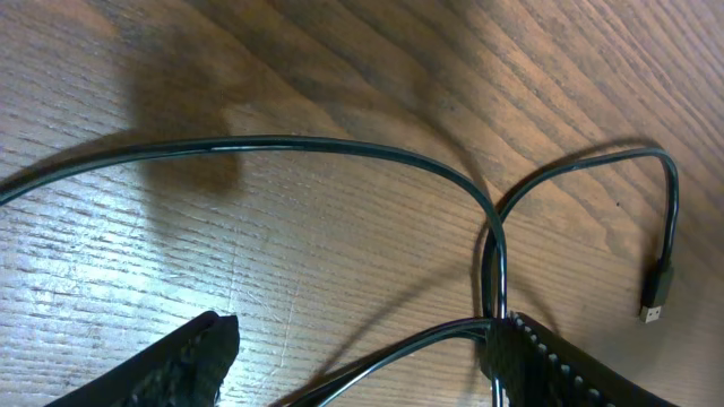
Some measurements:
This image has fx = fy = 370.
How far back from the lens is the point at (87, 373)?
12.3 centimeters.
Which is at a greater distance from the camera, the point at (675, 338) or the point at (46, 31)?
The point at (675, 338).
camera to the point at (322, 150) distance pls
13.2 centimeters.
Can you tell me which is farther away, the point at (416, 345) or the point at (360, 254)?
The point at (416, 345).
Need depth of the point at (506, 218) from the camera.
17.5 centimeters.
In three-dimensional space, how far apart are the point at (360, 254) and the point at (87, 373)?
10.3 centimeters.
